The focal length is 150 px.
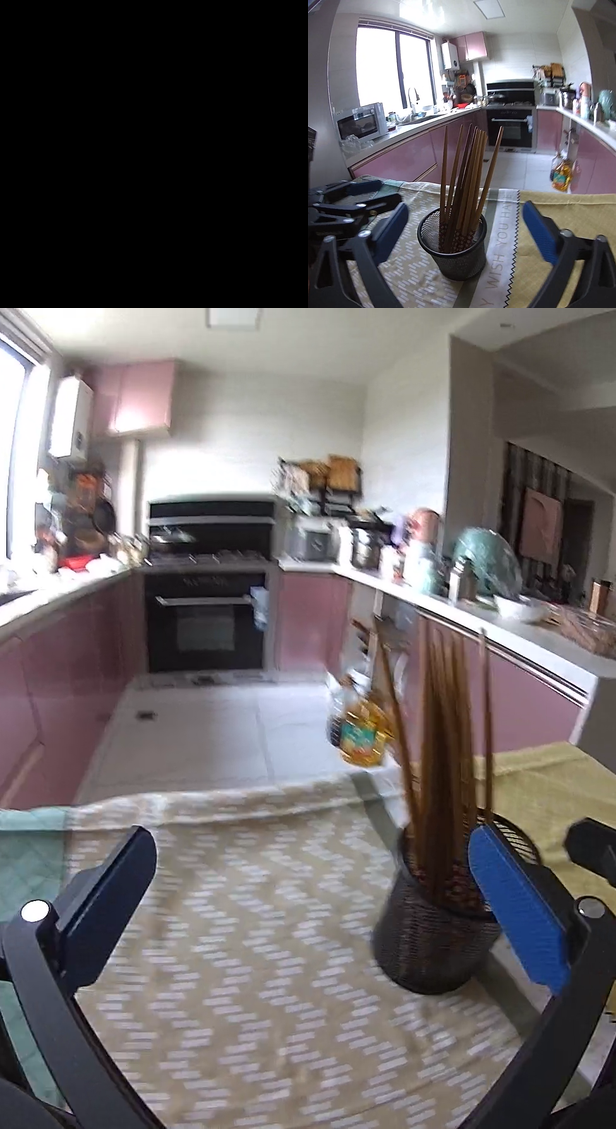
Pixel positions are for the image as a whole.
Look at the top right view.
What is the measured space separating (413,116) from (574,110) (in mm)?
1992

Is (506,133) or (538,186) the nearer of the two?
(538,186)

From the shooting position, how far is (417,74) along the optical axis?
1940 millimetres

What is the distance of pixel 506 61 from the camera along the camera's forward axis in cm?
229.5

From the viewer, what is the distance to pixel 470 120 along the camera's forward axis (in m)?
2.016

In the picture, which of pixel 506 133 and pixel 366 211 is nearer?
pixel 366 211

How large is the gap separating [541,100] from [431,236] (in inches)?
104.98

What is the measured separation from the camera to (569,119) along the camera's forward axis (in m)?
1.357

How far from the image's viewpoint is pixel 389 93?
149.6cm

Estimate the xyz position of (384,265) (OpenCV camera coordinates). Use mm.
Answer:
(-153, 211, 189)

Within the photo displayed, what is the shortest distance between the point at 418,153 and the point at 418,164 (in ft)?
0.275

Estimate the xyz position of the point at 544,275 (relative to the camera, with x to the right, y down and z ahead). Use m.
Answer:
(0.132, 0.190, 0.140)

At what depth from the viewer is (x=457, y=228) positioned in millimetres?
179

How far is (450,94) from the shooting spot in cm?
238.3

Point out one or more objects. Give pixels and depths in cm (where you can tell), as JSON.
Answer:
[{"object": "yellow cloth", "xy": [570, 224], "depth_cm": 21.5}, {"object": "oven", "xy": [508, 130], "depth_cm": 231.2}, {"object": "black mesh cup", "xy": [460, 266]}, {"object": "yellow oil bottle", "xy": [561, 175], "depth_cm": 126.5}]

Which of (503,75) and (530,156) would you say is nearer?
(530,156)

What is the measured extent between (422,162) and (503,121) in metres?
1.637

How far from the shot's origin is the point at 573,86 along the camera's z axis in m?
1.379
